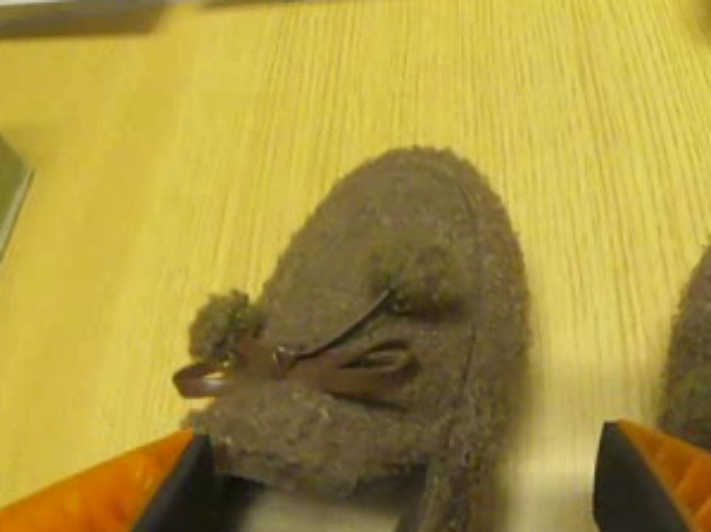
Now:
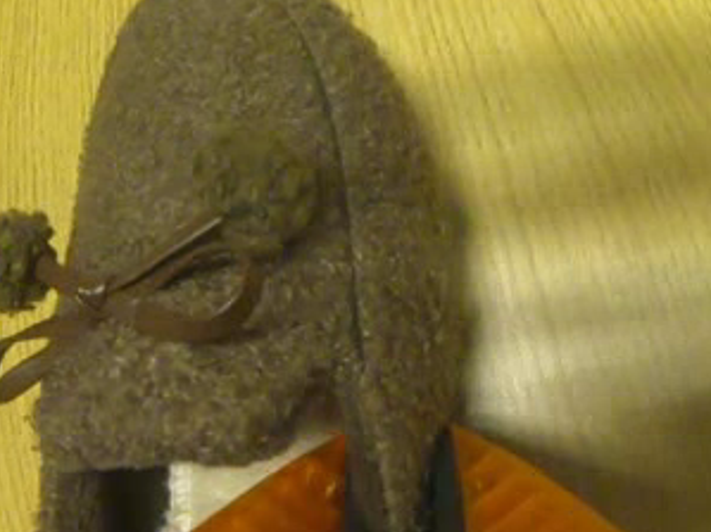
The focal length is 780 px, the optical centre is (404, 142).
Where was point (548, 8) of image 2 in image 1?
out of view
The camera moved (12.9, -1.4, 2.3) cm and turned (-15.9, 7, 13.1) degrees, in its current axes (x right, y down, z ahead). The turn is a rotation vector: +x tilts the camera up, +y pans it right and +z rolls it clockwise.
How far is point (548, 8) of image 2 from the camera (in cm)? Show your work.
Same point in image 1: out of view, so can't triangulate
Depth by eye ≈ 21.2 cm
